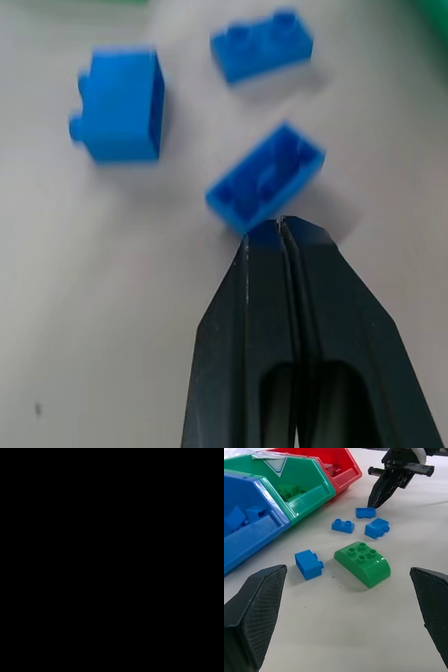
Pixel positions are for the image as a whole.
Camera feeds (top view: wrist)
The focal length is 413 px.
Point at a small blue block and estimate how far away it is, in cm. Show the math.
Position in the image: (267, 178)
Endpoints: (221, 219), (310, 140)
Size in the image = sqrt((310 - 221)**2 + (219 - 140)**2) = 119 px
Actual size ~ 3.2 cm
Distance from the camera = focal length * actual size / size in the image = 413 * 3.2 / 119 = 11.1 cm
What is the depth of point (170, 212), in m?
0.12
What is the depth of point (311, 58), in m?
0.14
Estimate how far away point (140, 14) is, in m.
0.15
